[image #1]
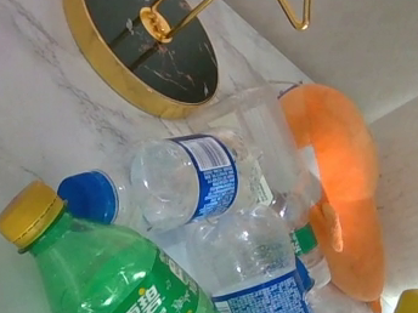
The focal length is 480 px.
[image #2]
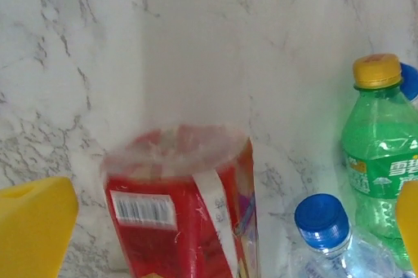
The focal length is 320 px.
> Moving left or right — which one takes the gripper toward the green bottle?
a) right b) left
a) right
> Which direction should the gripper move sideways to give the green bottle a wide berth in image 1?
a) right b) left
a) right
